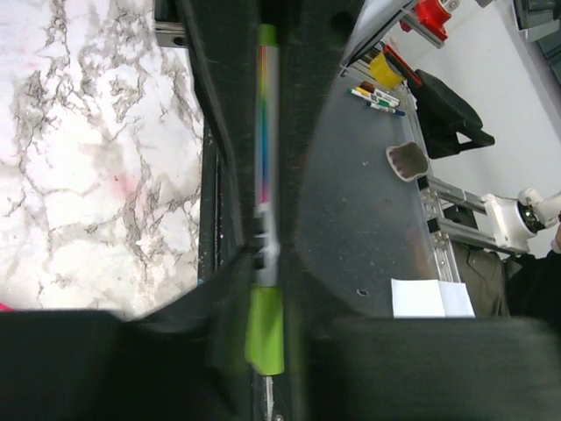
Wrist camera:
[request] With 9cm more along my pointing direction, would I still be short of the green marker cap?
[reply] no
